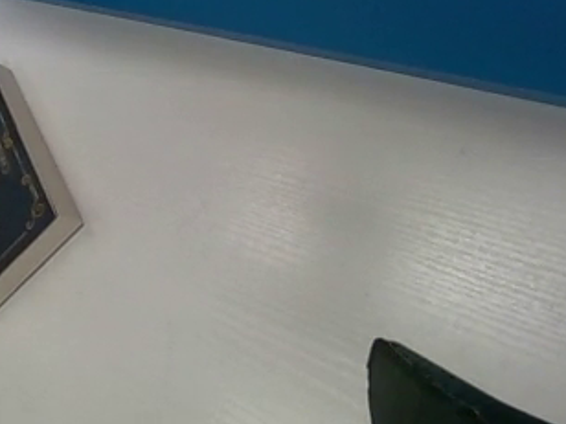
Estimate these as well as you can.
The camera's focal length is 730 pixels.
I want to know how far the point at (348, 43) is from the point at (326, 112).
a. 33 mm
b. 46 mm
a.
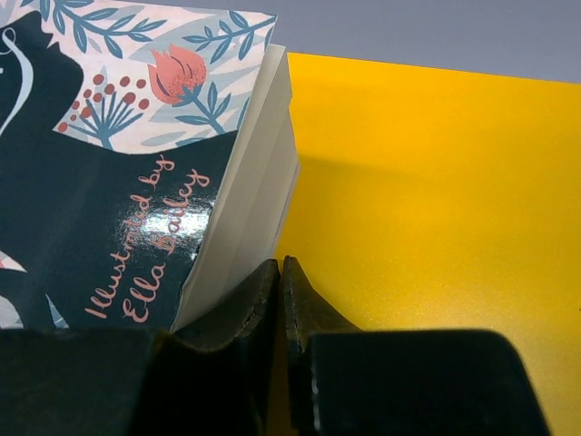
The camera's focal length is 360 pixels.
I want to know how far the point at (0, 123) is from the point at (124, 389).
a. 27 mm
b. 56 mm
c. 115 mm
c.
